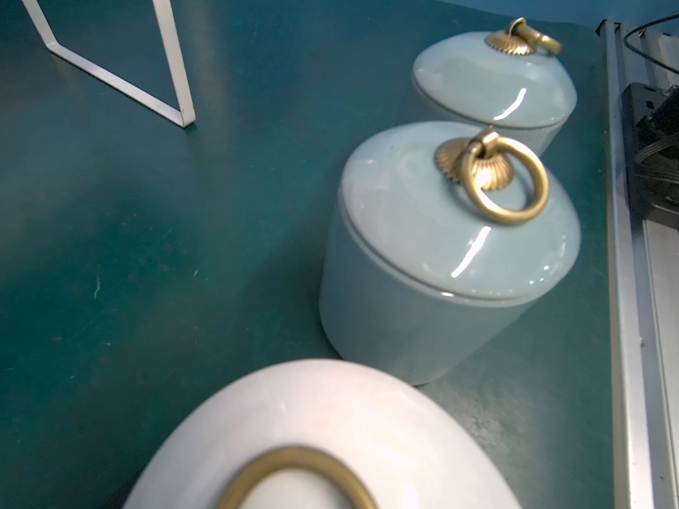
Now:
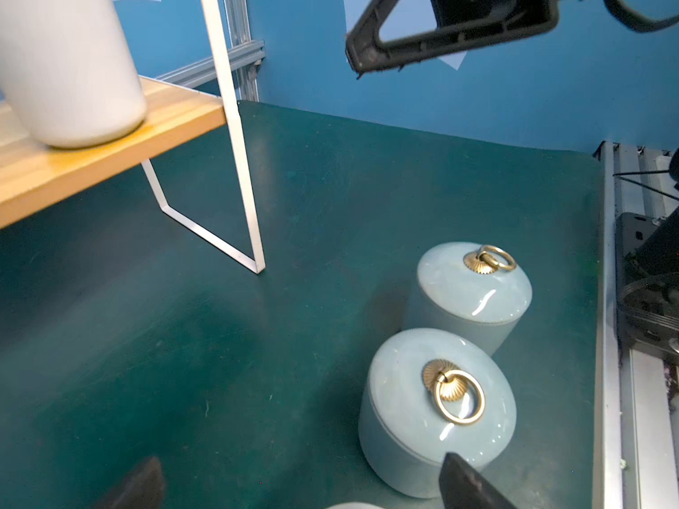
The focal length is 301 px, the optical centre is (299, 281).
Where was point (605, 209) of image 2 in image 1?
[609, 84]
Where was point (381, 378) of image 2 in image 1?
[361, 181]
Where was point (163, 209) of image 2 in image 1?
[49, 46]
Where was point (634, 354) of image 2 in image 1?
[648, 224]
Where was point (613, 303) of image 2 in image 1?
[623, 173]
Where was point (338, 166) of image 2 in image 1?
[300, 19]
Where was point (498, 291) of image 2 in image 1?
[536, 84]
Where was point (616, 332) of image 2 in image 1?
[628, 202]
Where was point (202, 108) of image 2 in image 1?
out of view
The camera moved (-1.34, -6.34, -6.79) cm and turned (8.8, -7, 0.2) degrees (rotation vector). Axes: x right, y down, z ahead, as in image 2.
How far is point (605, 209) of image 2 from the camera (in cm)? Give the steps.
Match in image 1: (609, 84)
Lens distortion: small, but non-square pixels can throw off triangulation
Estimated depth: about 35.6 cm
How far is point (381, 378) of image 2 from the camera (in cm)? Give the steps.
Match in image 1: (361, 181)
Lens distortion: small
With the camera's turn undone = (361, 181) rotated by (-8.8, 7, -0.2) degrees = (397, 228)
Parallax in y = 228 - 378 = -150 px
Pixels from centre = 228 - 281 = -53 px
Depth = (focal length * move down - pixels from centre * move ahead) / parallax = (301 * (-6.34) - (-53) * (-6.79)) / (-150) = (-1908.34 - 359.87) / (-150) = -2268.21 / (-150) = 15.1 cm
